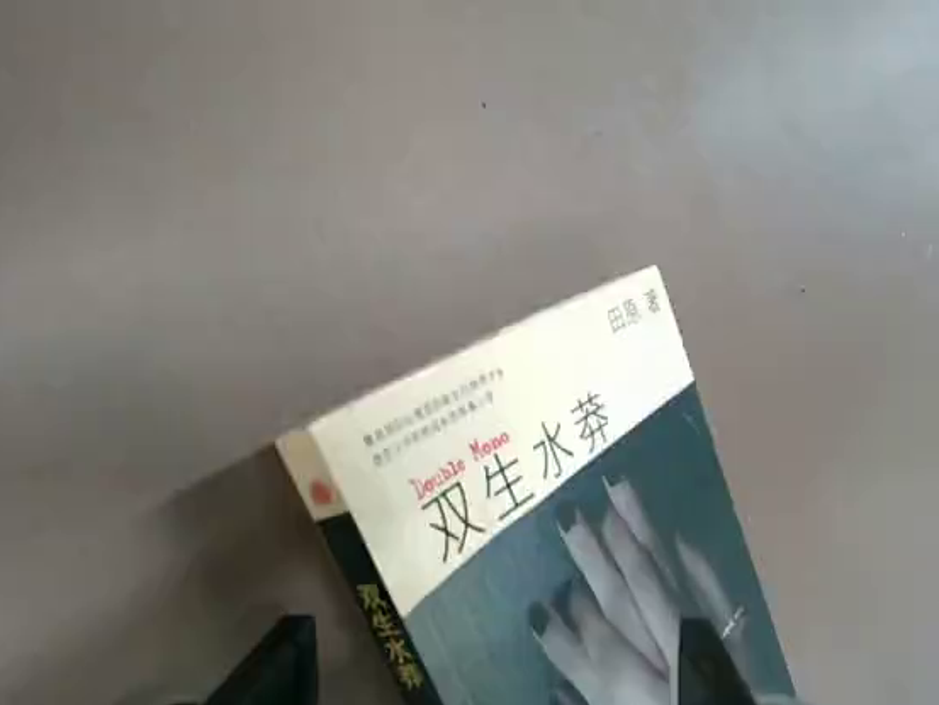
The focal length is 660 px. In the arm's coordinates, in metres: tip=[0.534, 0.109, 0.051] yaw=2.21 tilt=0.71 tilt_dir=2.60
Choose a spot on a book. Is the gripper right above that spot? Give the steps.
Book: pixel (520, 505)
Where the gripper would land: (470, 622)
Offset right in the picture: about 0.021 m
Offset up in the picture: about 0.029 m
Picture right, in the arm's axes = (cos(yaw), sin(yaw)) = (cos(2.21), sin(2.21)) = (-0.597, 0.803)
Picture up, in the arm's axes = (-sin(yaw), cos(yaw)) = (-0.803, -0.597)
Move = offset right * picture right + offset up * picture up = 0.021 * (-0.597, 0.803) + 0.029 * (-0.803, -0.597) = (-0.036, 0.000) m
New position = tip + move = (0.534, 0.109) + (-0.036, 0.000) = (0.498, 0.109) m
Length of the move = sqrt((-0.036)^2 + 0.000^2) = 0.036 m
Lined up (within 0.02 m)? 0.036 >= 0.02, so no
